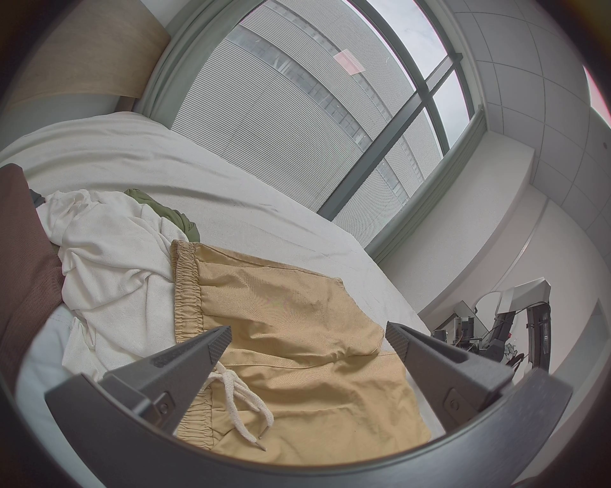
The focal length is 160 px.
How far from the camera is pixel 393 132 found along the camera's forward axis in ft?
3.73

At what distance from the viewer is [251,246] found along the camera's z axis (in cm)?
37.3

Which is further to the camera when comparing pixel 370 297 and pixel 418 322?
pixel 418 322

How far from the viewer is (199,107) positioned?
2.305ft

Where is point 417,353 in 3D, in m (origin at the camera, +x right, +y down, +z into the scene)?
(0.052, 0.051, 0.058)

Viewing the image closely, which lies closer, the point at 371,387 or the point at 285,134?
the point at 371,387

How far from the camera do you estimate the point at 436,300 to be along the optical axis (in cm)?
150.9

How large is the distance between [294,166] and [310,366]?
123.7 cm

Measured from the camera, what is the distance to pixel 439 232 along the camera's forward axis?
158.2 centimetres

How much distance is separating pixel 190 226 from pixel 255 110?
1.02 meters

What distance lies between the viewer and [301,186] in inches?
51.01

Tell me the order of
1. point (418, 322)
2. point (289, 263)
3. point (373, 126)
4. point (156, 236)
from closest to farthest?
point (156, 236), point (289, 263), point (418, 322), point (373, 126)

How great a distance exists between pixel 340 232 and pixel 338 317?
979 mm

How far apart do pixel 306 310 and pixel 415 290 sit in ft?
6.13

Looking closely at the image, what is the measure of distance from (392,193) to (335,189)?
0.64m

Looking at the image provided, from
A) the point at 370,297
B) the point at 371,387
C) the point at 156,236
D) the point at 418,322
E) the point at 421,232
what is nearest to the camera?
the point at 156,236

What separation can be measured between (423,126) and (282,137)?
1426 millimetres

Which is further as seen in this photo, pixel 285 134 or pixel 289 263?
pixel 285 134

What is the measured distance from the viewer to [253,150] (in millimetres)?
996

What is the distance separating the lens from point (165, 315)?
123 millimetres

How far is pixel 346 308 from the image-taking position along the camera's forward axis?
40.7 cm

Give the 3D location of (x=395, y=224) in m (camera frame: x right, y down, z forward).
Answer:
(1.002, -0.212, 1.666)

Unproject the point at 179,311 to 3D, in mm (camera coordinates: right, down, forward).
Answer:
(-127, 69, 134)
